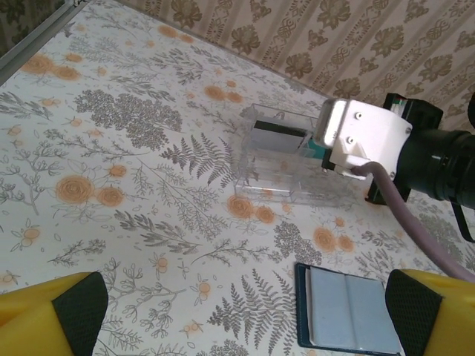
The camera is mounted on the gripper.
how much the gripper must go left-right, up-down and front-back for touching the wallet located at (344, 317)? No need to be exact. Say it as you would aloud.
right: fourteen centimetres, down: twenty-six centimetres, forward: nineteen centimetres
